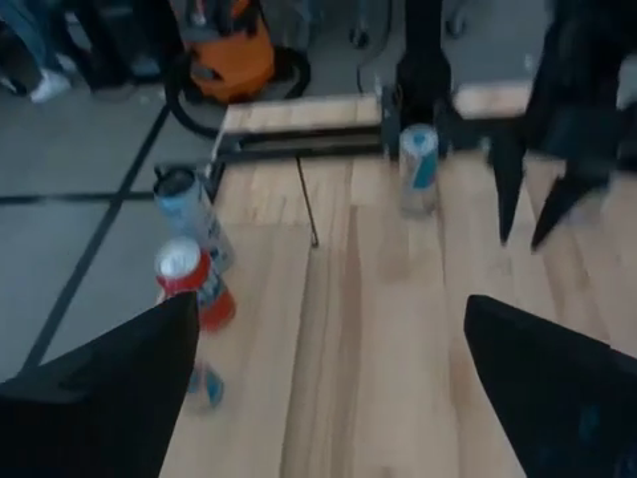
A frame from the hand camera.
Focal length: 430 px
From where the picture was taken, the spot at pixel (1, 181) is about 2.41 m away.
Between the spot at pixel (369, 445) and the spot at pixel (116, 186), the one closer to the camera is the spot at pixel (369, 445).
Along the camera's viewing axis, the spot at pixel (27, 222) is 2.15 m out.
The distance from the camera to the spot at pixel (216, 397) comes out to 0.48 m.
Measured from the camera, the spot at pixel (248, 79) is 2.41 m away.
